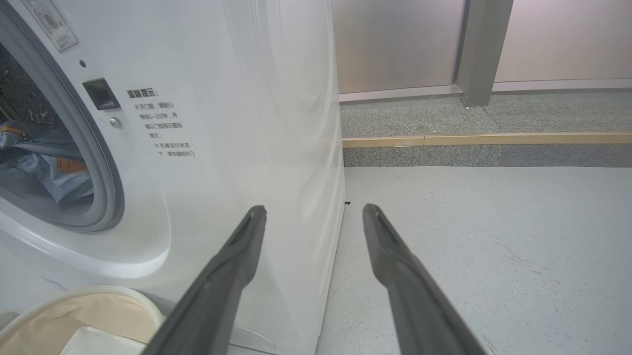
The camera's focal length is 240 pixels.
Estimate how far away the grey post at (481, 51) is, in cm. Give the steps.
Physical size ≈ 12.8 cm
Endpoints: (462, 47), (500, 55)
Apparent size = √((500 − 462)² + (55 − 47)²) = 39 px
Depth = focal length × physical size ÷ apparent size = 240 × 12.8 ÷ 39 = 78.8 cm
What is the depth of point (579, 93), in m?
0.871
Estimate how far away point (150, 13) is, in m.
0.117
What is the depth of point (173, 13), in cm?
11.9
